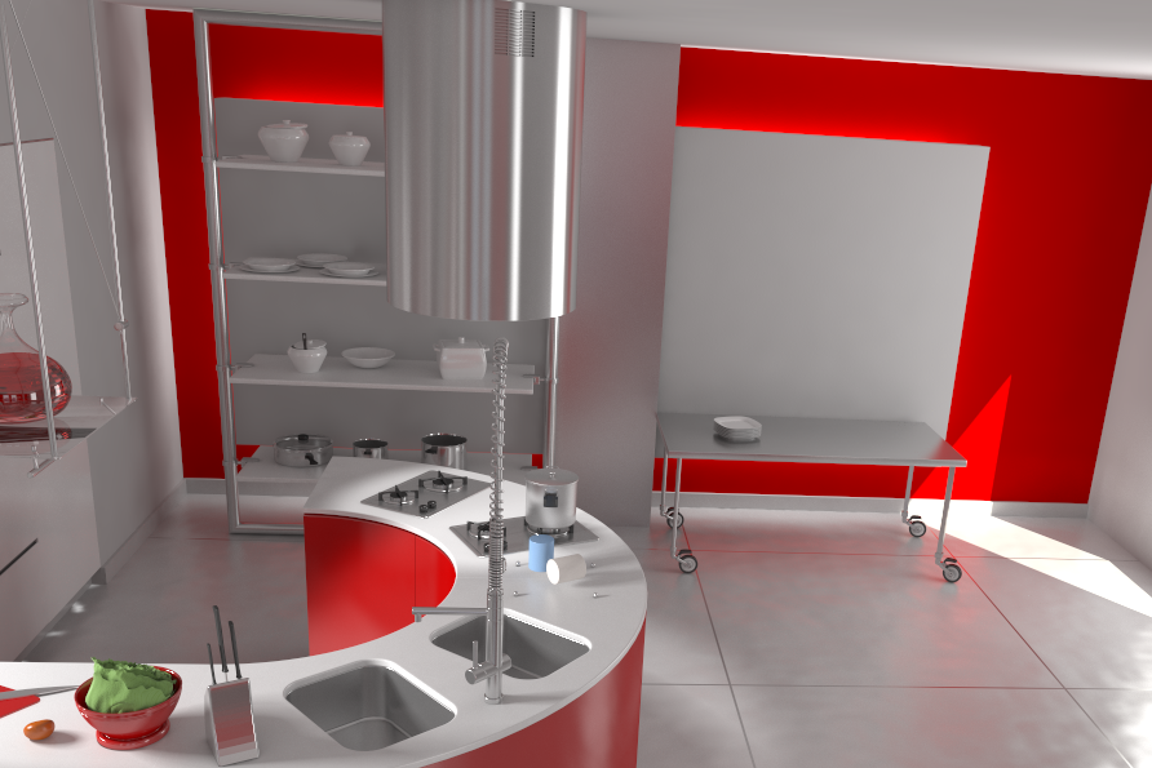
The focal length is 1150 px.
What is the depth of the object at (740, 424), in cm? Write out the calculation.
Edge pixels: (714, 424), (761, 425)
Real span: about 24.6 cm
Span in the image = sqrt((761 - 714)^2 + (425 - 424)^2) = 47 px
Distance from the camera = focal length * real span / span in the image = 1150 * 24.6 / 47 = 601.9 cm
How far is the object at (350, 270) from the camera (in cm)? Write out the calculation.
Edge pixels: (322, 269), (376, 269)
Real span: about 26.5 cm
Span in the image = 376 - 322 = 54 px
Distance from the camera = focal length * real span / span in the image = 1150 * 26.5 / 54 = 564.4 cm
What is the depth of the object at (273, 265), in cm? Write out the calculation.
Edge pixels: (242, 264), (297, 266)
Real span: about 26.6 cm
Span in the image = sqrt((297 - 242)^2 + (266 - 264)^2) = 55 px
Distance from the camera = focal length * real span / span in the image = 1150 * 26.6 / 55 = 556.2 cm
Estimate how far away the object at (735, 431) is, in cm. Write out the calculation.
Edge pixels: (715, 432), (761, 430)
Real span: about 24.6 cm
Span in the image = sqrt((761 - 715)^2 + (432 - 430)^2) = 46 px
Distance from the camera = focal length * real span / span in the image = 1150 * 24.6 / 46 = 615.0 cm
